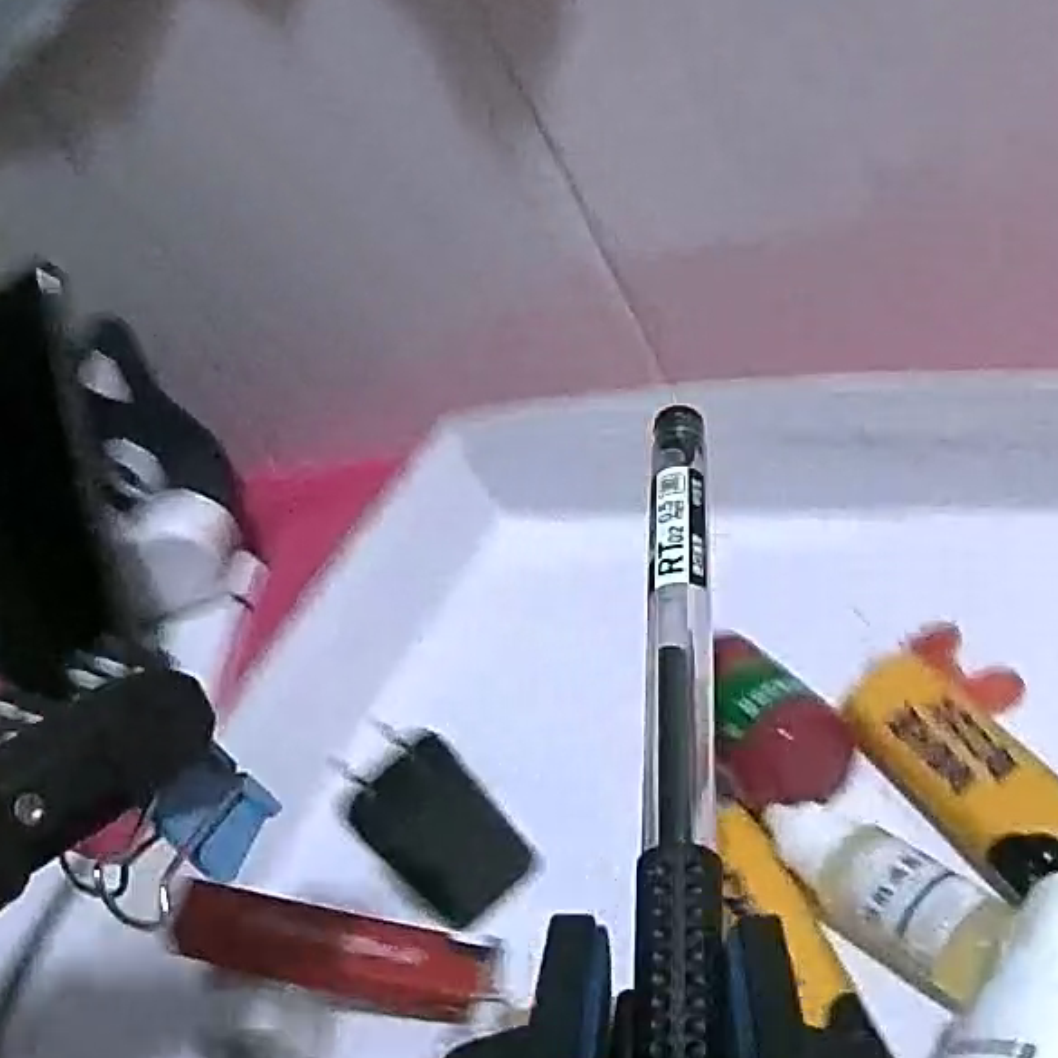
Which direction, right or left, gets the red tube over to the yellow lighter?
right
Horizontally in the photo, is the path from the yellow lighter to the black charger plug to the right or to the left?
left
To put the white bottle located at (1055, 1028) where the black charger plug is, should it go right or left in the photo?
left
